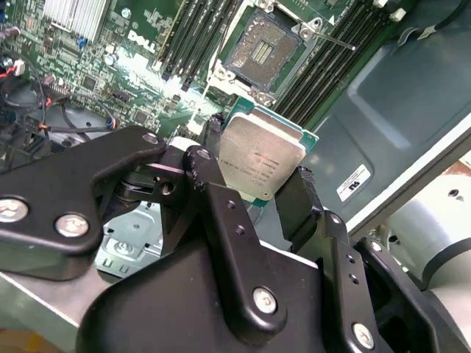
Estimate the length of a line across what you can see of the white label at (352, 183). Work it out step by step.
Actual span ≈ 3.0 cm
Edge pixels: (339, 196), (367, 169)
Span in pixels = √((367 − 339)² + (196 − 169)²) = 39 px
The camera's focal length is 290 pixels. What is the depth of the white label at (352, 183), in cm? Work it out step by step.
Depth = focal length × actual span ÷ span in pixels = 290 × 3.0 ÷ 39 = 22.3 cm
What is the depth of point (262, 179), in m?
0.153
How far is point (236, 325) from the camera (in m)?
0.059
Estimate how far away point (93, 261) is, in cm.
6.4
